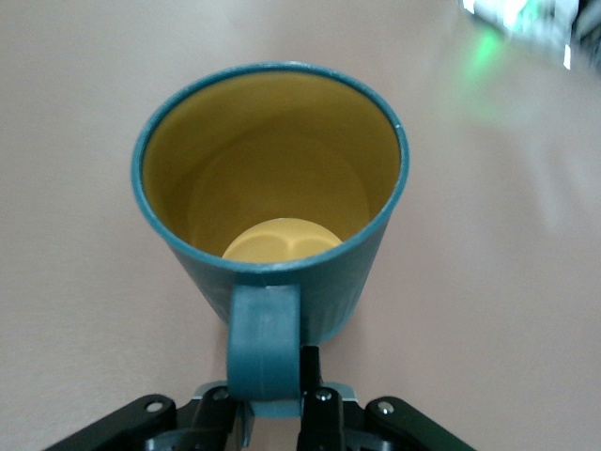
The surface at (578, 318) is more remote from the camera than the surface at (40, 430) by thirteen centimetres.
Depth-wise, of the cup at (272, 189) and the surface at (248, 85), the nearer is the surface at (248, 85).
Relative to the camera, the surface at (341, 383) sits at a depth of twenty centimetres.
